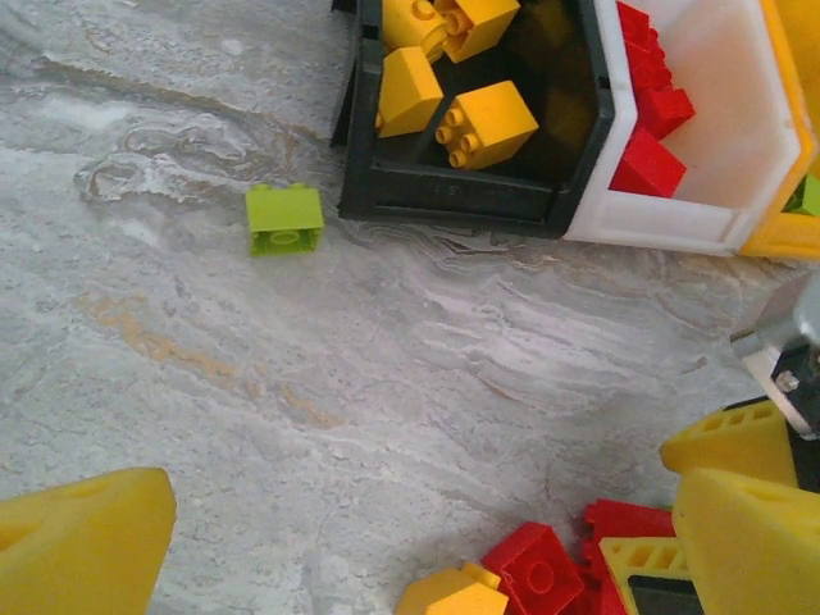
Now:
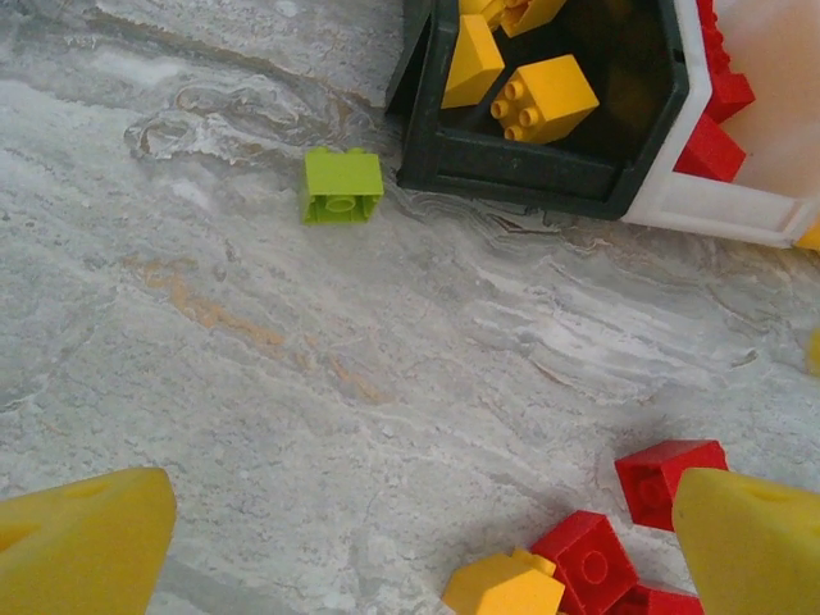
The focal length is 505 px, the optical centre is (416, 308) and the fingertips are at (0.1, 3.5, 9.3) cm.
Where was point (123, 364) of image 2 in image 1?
[76, 401]
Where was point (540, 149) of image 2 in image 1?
[475, 175]
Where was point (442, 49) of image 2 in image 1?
[368, 89]
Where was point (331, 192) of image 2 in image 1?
[272, 228]
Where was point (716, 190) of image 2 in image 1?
[655, 205]
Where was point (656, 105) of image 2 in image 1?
[586, 129]
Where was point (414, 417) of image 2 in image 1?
[364, 438]
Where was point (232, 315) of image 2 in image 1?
[183, 349]
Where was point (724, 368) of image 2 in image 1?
[674, 375]
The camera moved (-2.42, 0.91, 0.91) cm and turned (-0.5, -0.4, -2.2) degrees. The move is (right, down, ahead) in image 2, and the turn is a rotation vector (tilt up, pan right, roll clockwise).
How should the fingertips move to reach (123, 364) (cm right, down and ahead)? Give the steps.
Match in image 1: (76, 401)
Lens distortion: small
With the camera's turn undone = (76, 401) rotated by (0.5, 0.4, 2.2) degrees = (78, 383)
Shift in x = 78 - 123 = -45 px
Pixels from centre = 78 - 416 = -338 px
Depth = (focal length * move right - pixels from centre * move ahead) / shift = (505 * (-2.42) - (-338) * 0.91) / (-45) = (-1222.1 - (-307.58)) / (-45) = -914.52 / (-45) = 20.3 cm
Right of the camera = (x - centre x) * depth / focal length = (123 - 416) * 20.3 / 505 = -11.8 cm
Down from the camera = (y - centre y) * depth / focal length = (364 - 308) * 20.3 / 505 = 2.3 cm
Offset = (right, down, depth) - fingertips = (-11.8, 2.3, 20.3) - (0.1, 3.5, 9.3) = (-11.9, -1.2, 11.0) cm
Between the fingers? no
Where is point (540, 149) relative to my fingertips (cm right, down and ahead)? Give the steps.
Match in image 1: (475, 175)
Lens distortion: small
With the camera's turn undone = (475, 175) rotated by (0.5, 0.4, 2.2) degrees = (484, 173)
Shift in x = 484 - 540 = -56 px
Pixels from centre = 484 - 416 = 68 px
Depth = (focal length * move right - pixels from centre * move ahead) / shift = (505 * (-2.42) - 68 * 0.91) / (-56) = (-1222.1 - 61.88) / (-56) = -1283.98 / (-56) = 22.9 cm
Right of the camera = (x - centre x) * depth / focal length = (540 - 416) * 22.9 / 505 = 5.6 cm
Down from the camera = (y - centre y) * depth / focal length = (149 - 308) * 22.9 / 505 = -7.2 cm
Offset = (right, down, depth) - fingertips = (5.6, -7.2, 22.9) - (0.1, 3.5, 9.3) = (5.5, -10.7, 13.6) cm
Between the fingers? no
